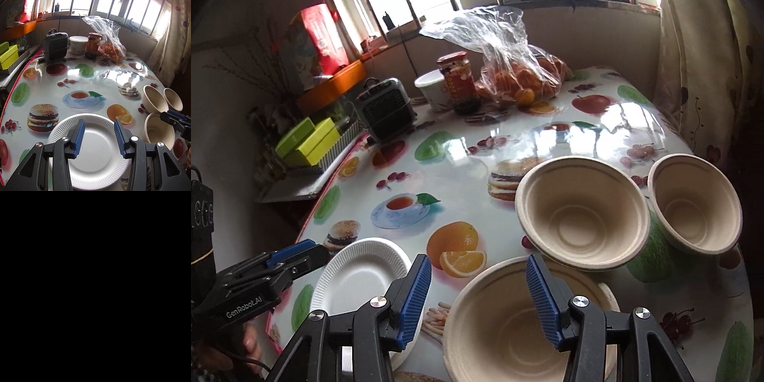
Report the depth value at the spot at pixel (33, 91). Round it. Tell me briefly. Roughly 0.25 meters.
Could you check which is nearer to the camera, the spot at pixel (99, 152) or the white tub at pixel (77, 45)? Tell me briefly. the spot at pixel (99, 152)
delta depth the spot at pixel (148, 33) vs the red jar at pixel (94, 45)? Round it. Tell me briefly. The spot at pixel (148, 33) is farther by 0.19 meters.
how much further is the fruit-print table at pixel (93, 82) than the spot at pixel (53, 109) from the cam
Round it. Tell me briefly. 0.10 meters.
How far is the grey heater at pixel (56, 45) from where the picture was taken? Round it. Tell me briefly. I'd estimate 0.31 meters.
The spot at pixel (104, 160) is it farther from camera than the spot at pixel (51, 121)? no
